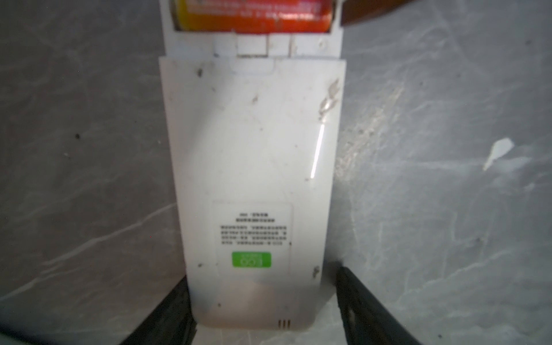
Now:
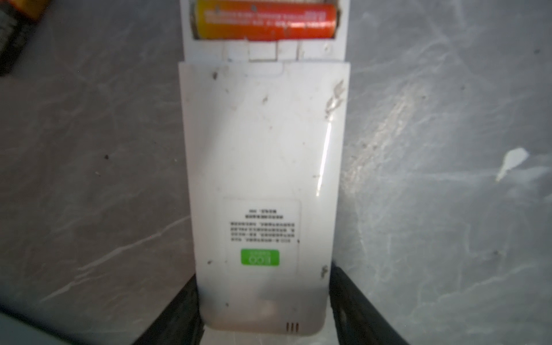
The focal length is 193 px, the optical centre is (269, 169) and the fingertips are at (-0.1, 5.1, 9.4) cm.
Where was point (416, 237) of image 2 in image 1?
[406, 226]
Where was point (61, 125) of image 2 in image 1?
[20, 97]
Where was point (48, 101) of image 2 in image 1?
[2, 68]
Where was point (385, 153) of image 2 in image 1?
[381, 140]
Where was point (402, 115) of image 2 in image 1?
[400, 101]
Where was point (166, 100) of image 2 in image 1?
[149, 73]
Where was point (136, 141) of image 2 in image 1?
[113, 119]
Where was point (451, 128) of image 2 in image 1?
[445, 116]
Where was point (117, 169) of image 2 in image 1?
[90, 151]
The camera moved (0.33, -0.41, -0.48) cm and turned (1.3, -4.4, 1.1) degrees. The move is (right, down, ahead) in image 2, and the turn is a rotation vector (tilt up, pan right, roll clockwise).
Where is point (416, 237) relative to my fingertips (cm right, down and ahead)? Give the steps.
In image 1: (406, 226)
Lens distortion: small
With the camera's turn undone = (406, 226) rotated by (-1.3, 4.4, -1.1) degrees = (432, 231)
Parallax in x = 432 - 416 = 16 px
Pixels from centre = 432 - 269 = 163 px
Depth = (focal length × move right - pixels from centre × move ahead) / parallax = (193 × 0.33 - 163 × (-0.48)) / 16 = (63.69 - (-78.24)) / 16 = 141.93 / 16 = 8.9 cm
Right of the camera = (x - centre x) × depth / focal length = (416 - 269) × 8.9 / 193 = 6.8 cm
Down from the camera = (y - centre y) × depth / focal length = (237 - 169) × 8.9 / 193 = 3.1 cm
From the fingertips = (right, down, depth) - fingertips = (6.8, 3.1, 8.9) - (-0.1, 5.1, 9.4) = (6.9, -2.0, -0.5) cm
Would closing now pinch that exact spot? no
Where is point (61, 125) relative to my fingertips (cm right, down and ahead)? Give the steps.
In image 1: (20, 97)
Lens distortion: small, but non-square pixels can throw off triangulation
Depth by eye ≈ 8.9 cm
Right of the camera = (x - centre x) × depth / focal length = (61 - 269) × 8.9 / 193 = -9.6 cm
Down from the camera = (y - centre y) × depth / focal length = (125 - 169) × 8.9 / 193 = -2.0 cm
From the fingertips = (right, down, depth) - fingertips = (-9.6, -2.0, 8.9) - (-0.1, 5.1, 9.4) = (-9.5, -7.1, -0.5) cm
Would closing now pinch that exact spot? no
